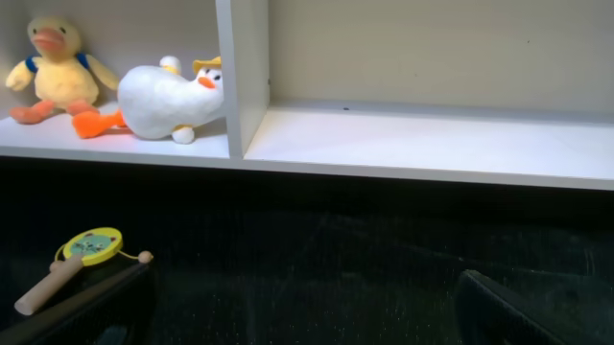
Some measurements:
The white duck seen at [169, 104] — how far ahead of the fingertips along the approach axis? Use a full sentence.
Projected onto the approach axis, the distance from the fingertips to the white duck seen at [169, 104] comes to 232 mm.
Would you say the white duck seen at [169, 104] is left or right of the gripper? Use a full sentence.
Relative to my fingers, the white duck seen at [169, 104] is on my left.
